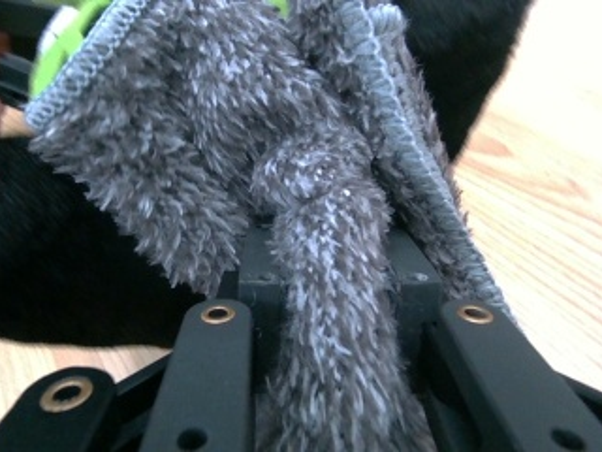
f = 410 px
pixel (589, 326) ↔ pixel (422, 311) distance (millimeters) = 112
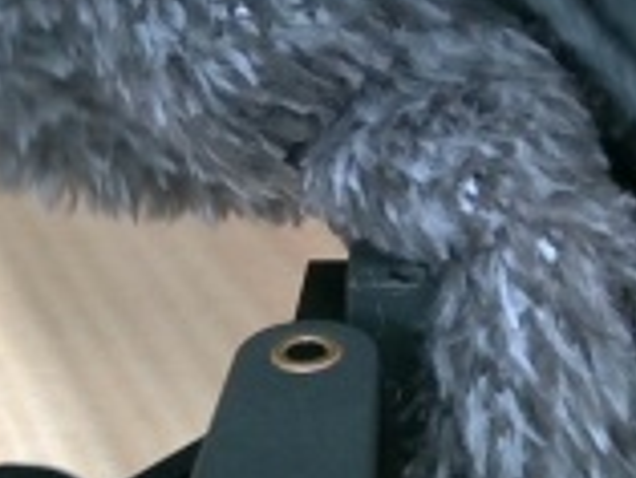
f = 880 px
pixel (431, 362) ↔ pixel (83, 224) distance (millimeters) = 122
